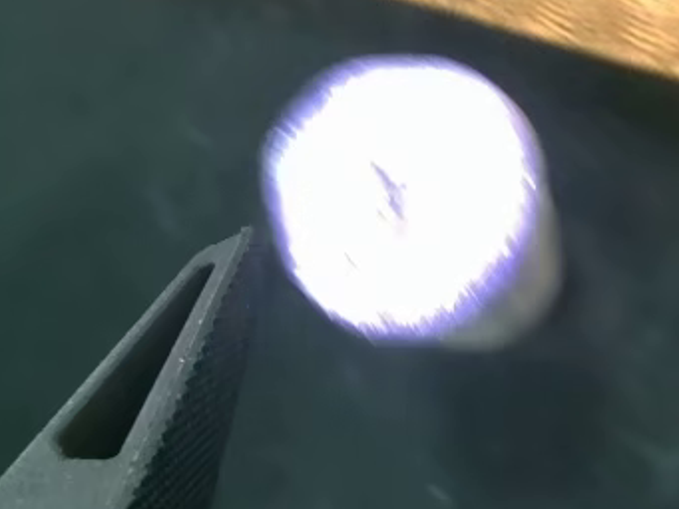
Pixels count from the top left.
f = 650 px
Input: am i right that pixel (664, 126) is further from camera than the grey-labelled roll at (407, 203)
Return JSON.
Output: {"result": true}
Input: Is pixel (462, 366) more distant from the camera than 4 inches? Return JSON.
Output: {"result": true}
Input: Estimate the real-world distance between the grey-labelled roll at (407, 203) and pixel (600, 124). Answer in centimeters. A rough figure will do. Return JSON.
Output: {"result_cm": 13}
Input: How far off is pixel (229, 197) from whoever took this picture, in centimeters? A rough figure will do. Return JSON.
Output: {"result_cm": 30}
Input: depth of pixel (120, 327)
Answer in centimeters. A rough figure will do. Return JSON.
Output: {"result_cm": 31}
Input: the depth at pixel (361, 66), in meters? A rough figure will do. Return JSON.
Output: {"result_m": 0.28}
